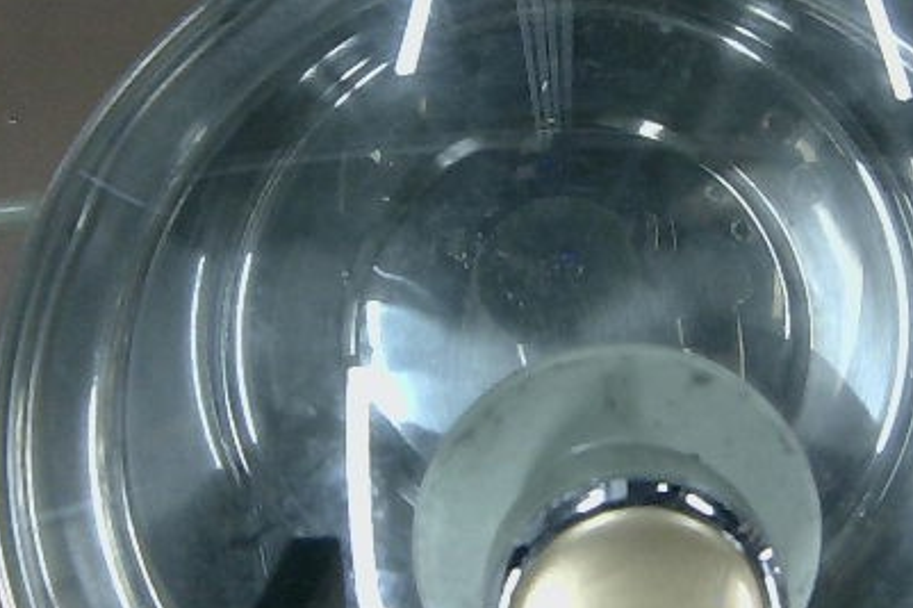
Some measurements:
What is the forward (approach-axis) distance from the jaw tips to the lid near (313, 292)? 0.082 meters
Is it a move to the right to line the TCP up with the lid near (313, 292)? Nope
